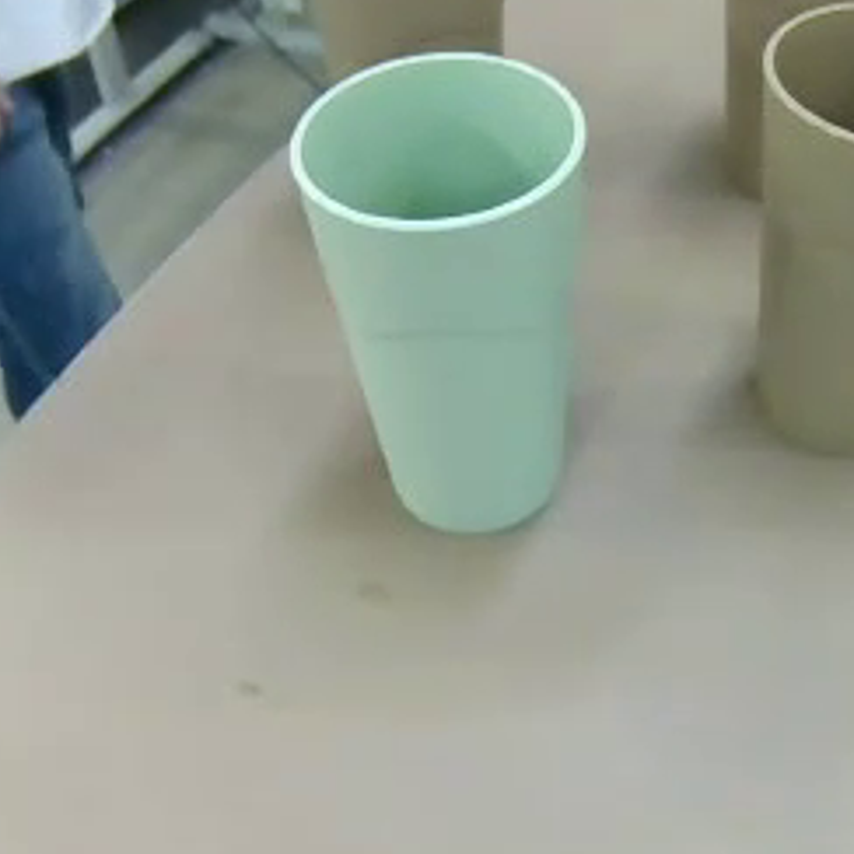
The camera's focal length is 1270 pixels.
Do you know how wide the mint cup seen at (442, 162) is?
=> Approximately 7.4 centimetres.
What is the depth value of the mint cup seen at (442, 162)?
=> About 41.3 centimetres from the camera.
